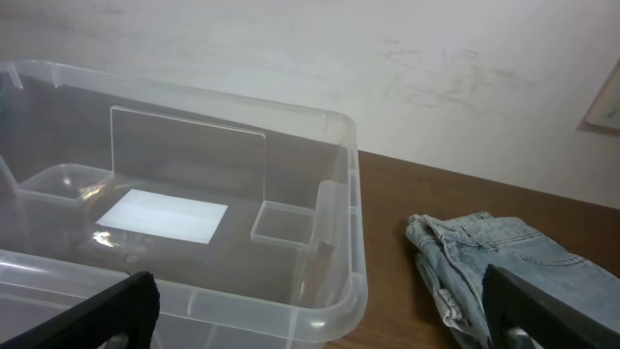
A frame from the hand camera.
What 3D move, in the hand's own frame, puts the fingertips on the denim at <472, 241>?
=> Right: 187 mm, then down: 149 mm, then forward: 222 mm
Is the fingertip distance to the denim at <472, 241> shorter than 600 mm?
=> Yes
